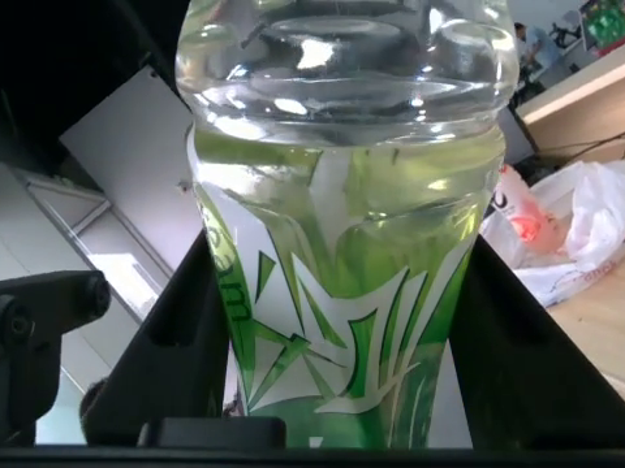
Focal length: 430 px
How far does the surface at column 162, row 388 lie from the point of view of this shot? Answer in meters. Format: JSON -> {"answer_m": 0.07}
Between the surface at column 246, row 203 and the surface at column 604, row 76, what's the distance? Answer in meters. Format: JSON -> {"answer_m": 0.83}
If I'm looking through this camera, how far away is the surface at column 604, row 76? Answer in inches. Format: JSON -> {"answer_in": 28}
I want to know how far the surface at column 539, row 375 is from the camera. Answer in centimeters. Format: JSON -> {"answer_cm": 7}
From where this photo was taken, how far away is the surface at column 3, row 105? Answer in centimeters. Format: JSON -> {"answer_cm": 325}
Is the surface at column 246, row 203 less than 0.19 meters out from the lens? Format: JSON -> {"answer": true}
